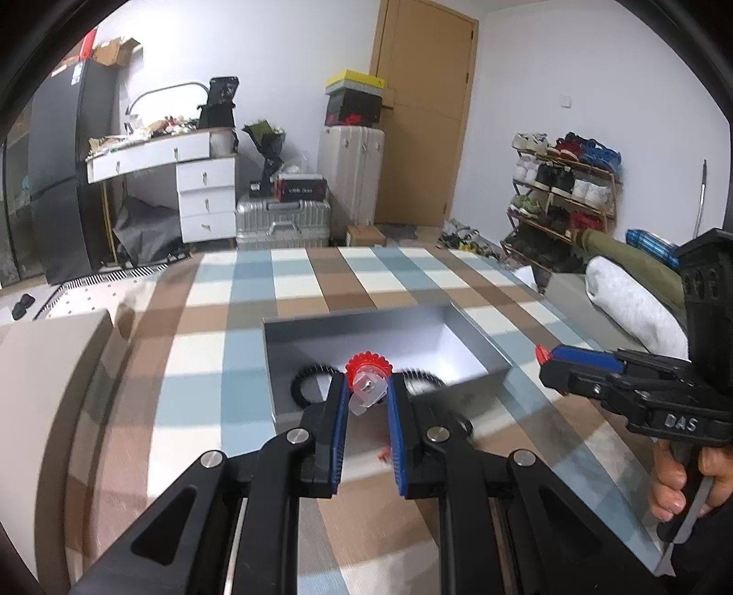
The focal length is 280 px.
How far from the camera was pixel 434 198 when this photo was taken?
7.332 feet

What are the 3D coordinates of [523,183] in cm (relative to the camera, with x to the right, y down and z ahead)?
(89.3, -73.6, 130.2)

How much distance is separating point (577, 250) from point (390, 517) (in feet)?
5.630

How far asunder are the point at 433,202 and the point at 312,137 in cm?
116.1

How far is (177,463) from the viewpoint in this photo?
153 millimetres

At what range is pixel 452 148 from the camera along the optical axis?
2017 mm

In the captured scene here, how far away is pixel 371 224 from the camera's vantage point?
1.672 m

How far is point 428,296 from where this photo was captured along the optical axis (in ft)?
1.369

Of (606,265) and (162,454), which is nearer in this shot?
(162,454)

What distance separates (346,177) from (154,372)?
1472 millimetres

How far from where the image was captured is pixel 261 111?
4.573 ft

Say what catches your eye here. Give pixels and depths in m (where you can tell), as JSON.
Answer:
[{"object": "small red scalloped ornament", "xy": [364, 366], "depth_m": 0.129}, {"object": "open grey box", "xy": [477, 339], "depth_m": 0.242}, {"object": "black coiled tie", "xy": [463, 426]}]

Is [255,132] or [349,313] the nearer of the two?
[349,313]

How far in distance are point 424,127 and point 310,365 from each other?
2247mm

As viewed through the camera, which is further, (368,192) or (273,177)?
(368,192)

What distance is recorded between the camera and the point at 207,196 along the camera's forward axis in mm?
1268

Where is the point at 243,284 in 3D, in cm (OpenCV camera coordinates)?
(-18.0, -4.1, 38.1)

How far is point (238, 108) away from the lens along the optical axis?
1.324 meters
